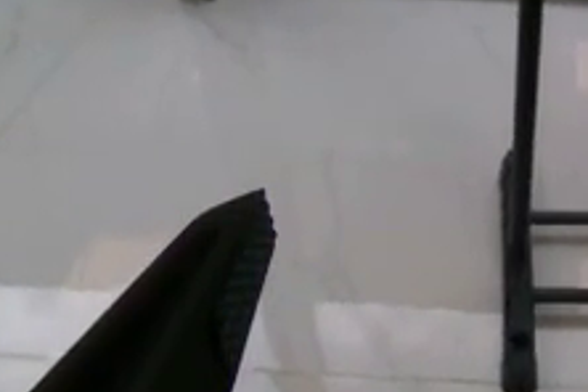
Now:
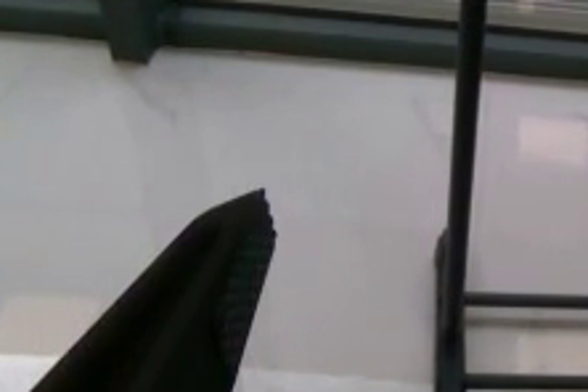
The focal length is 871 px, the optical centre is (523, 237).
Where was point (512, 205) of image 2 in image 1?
[573, 128]
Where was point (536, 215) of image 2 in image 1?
out of view
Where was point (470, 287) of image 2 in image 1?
[535, 206]
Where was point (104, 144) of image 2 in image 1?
[177, 80]
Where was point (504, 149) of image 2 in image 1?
[564, 73]
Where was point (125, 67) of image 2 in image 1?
[193, 2]
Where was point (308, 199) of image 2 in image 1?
[374, 127]
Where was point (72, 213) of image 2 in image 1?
[151, 146]
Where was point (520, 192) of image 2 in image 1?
[580, 115]
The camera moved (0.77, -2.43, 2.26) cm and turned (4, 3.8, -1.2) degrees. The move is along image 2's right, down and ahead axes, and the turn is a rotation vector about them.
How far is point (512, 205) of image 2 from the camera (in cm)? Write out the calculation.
Match in image 1: (573, 128)
Lens distortion: small
Corrected for the turn = (573, 128) rotated by (-4, -3.8, 1.2) degrees = (517, 190)
Disparity in y = 190 - 205 = -15 px
Pixels from centre = 190 - 237 = -47 px
Depth = (focal length * move down - pixels from centre * move ahead) / disparity = (871 * (-2.43) - (-47) * 2.26) / (-15) = (-2116.53 - (-106.22)) / (-15) = -2010.31 / (-15) = 134.0 cm
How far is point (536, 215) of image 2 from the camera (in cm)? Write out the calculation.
Match in image 1: out of view, so can't triangulate
Depth by eye: about 132.0 cm
